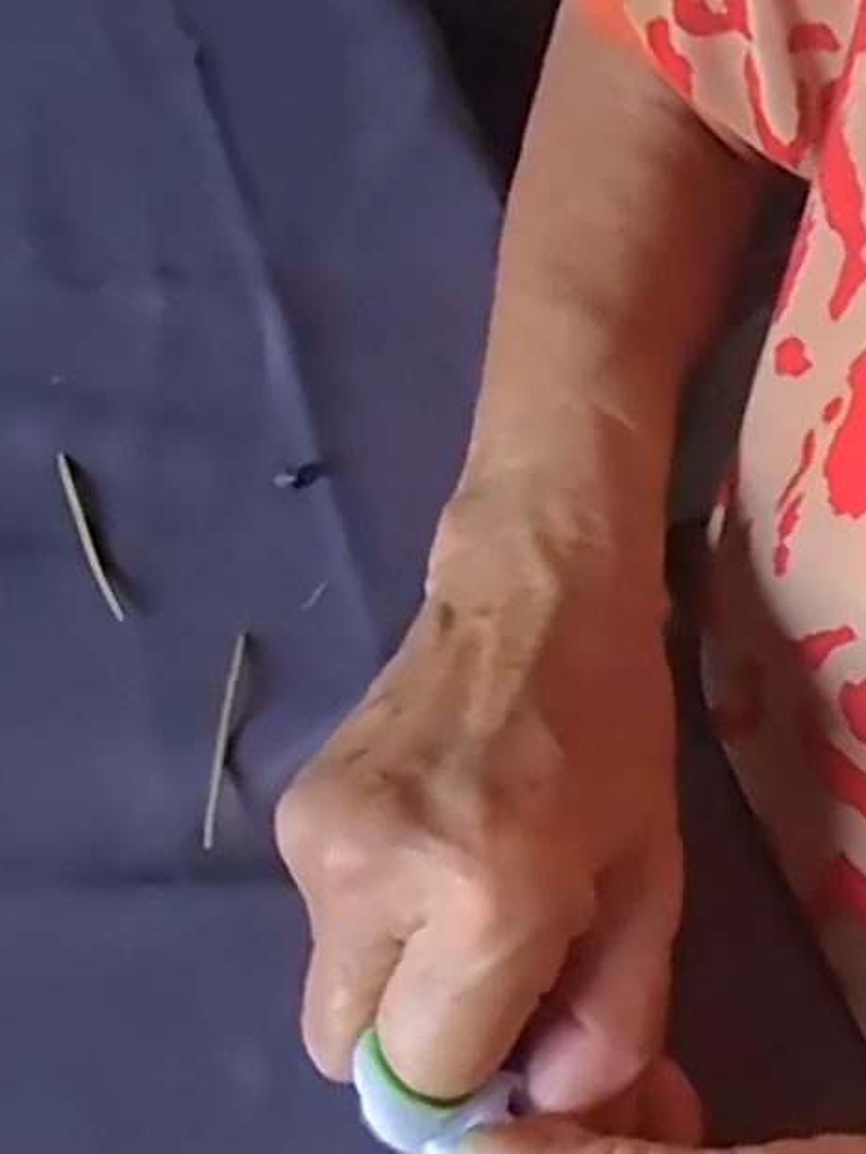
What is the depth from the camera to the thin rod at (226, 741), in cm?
28.6
